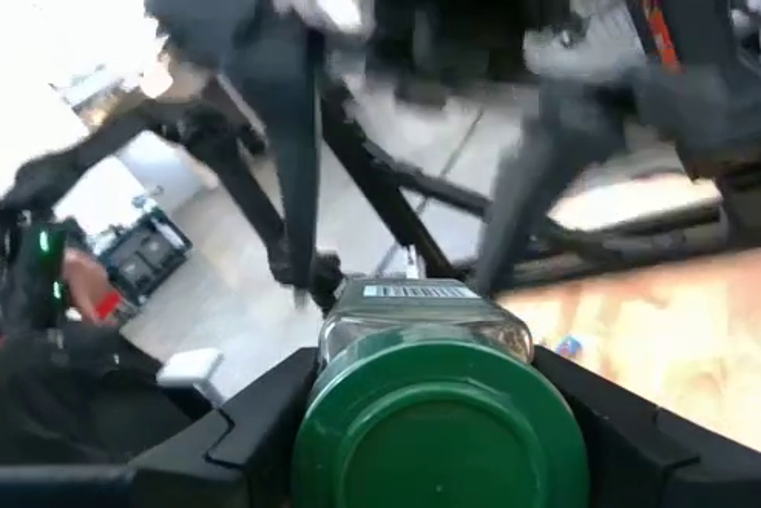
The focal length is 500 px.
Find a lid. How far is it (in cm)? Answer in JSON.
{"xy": [442, 437], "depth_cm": 6.9}
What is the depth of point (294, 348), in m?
2.756
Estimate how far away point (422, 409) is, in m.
0.070
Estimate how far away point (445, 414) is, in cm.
6.9
